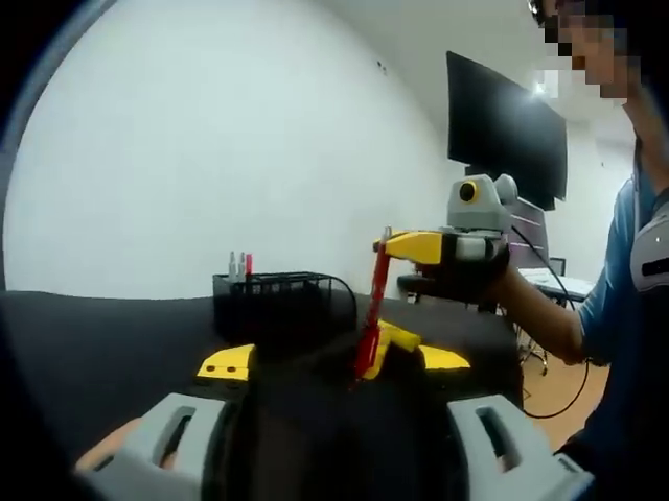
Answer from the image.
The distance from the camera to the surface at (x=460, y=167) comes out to 200.9 centimetres.
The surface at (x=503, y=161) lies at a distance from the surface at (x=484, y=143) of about 9.1 centimetres.
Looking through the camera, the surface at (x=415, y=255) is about 16.6 centimetres away.
